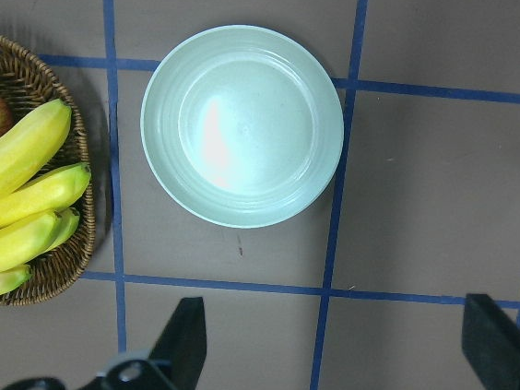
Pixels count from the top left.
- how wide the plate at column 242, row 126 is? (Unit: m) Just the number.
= 0.197
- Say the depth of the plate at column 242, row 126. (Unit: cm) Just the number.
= 44.1
